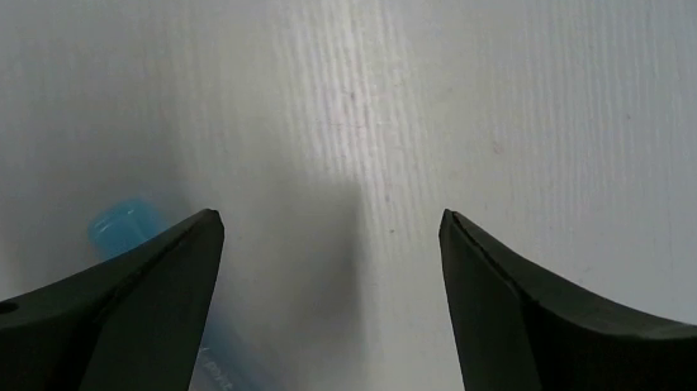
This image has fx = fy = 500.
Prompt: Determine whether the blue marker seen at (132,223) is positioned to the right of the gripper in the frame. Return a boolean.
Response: False

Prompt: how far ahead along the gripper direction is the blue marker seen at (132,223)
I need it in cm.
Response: About 1.7 cm.

